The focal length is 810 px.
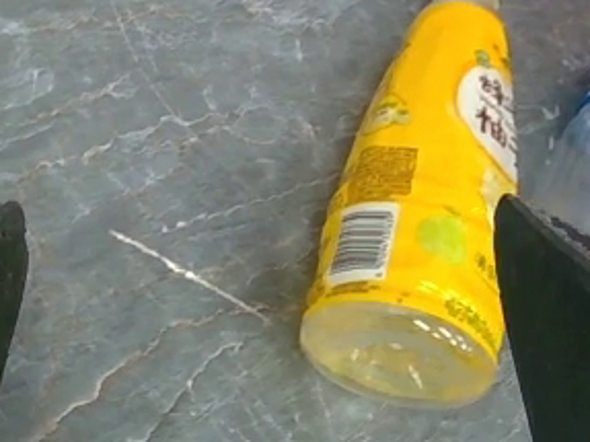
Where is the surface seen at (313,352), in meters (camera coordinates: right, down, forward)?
(0.006, 0.046, 0.296)

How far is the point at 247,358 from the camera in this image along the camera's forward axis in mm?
305

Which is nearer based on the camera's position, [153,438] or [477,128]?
[153,438]

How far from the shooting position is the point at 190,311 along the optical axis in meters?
0.30

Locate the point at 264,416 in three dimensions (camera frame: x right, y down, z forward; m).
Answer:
(-0.011, 0.069, 0.299)

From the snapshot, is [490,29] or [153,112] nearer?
[153,112]

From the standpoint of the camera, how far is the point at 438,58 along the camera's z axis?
33.6 centimetres

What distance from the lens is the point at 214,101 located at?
1.117 ft

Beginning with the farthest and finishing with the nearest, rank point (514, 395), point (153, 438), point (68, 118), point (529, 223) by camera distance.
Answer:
point (514, 395) → point (68, 118) → point (153, 438) → point (529, 223)

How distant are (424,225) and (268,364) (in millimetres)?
79

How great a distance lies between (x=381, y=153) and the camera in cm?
30.9

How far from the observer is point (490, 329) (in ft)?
0.91

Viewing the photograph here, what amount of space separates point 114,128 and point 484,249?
0.487 feet

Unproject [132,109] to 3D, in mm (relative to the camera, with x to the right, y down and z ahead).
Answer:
(-66, -45, 323)

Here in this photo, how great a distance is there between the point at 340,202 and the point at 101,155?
9.4cm

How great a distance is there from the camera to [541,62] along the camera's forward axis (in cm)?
43.5

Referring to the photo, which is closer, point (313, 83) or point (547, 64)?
point (313, 83)

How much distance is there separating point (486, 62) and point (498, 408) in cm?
14.2

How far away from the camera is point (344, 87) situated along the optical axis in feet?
1.22

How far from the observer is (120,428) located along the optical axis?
27.8 cm

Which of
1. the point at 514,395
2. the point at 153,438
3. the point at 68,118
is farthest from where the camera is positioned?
the point at 514,395

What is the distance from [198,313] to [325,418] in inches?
2.40

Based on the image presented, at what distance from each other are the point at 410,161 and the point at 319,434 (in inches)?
4.15
